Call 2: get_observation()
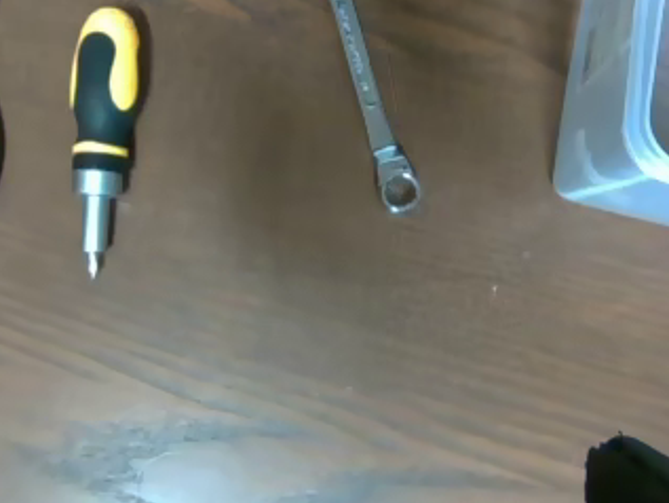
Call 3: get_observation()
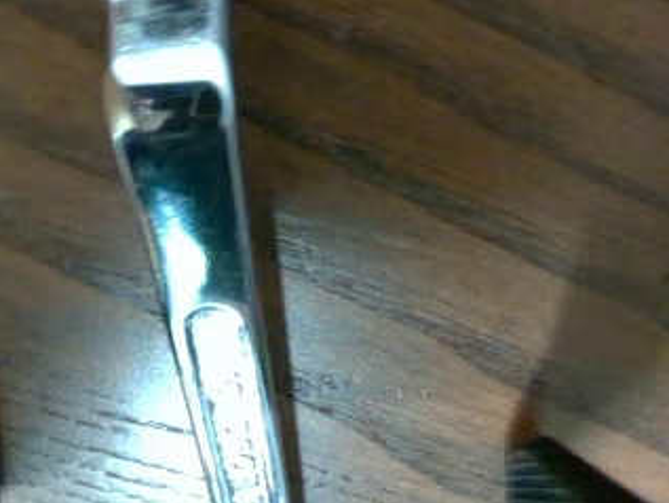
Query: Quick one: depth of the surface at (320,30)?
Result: The surface at (320,30) sits about 7.0cm away.
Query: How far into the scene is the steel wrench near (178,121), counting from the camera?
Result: That's 5.9cm.
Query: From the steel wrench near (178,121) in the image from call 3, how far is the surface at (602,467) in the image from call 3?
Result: That's roughly 8.3cm.
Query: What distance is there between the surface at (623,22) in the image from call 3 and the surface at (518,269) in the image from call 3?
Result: Around 3.0cm, point to point.
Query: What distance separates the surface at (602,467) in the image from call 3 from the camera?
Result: About 10.6cm from the camera.
